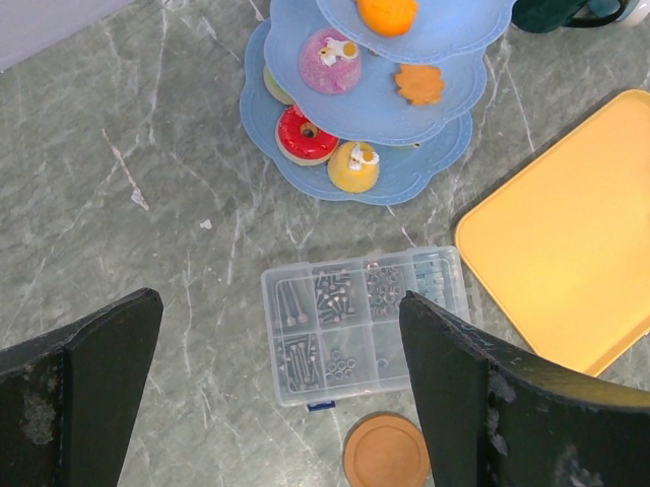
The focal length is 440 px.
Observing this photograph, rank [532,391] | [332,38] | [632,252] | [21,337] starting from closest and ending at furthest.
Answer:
[532,391]
[332,38]
[21,337]
[632,252]

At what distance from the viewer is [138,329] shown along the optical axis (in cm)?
12.5

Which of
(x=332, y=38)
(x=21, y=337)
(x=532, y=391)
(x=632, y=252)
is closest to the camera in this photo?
(x=532, y=391)

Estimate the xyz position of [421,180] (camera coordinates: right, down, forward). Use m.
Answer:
(0.105, -0.069, 0.487)

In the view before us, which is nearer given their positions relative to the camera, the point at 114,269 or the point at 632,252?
the point at 114,269

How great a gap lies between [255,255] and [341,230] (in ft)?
0.32

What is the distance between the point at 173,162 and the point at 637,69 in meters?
0.56

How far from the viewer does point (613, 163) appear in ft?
1.74

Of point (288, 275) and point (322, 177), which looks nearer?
point (288, 275)

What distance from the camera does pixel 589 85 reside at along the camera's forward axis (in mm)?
545

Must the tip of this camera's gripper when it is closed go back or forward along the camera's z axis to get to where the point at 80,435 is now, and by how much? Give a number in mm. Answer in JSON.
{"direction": "back", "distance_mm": 58}

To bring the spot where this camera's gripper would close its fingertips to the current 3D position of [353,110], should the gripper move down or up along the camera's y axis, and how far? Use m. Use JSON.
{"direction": "up", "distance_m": 0.135}

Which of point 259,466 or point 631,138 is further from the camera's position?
point 631,138

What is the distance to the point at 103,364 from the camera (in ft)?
0.33

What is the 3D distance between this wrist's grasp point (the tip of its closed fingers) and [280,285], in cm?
28.9

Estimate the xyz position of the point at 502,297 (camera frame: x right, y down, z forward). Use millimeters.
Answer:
(194, 60, 496)

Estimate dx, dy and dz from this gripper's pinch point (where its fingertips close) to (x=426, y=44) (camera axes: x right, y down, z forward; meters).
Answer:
(0.083, -0.152, 0.150)

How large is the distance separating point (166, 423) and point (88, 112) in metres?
0.35

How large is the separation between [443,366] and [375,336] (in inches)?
13.22

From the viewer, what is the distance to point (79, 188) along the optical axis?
1.502 ft

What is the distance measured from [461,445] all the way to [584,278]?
49.0 centimetres

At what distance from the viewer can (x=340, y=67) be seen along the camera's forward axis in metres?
0.37

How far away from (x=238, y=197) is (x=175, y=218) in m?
0.07

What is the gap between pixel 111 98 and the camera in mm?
474

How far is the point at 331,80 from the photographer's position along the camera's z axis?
1.235 ft

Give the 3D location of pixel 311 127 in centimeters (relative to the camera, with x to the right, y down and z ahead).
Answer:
(-1.5, -12.3, 46.6)

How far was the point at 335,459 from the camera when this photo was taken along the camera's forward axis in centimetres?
45.5
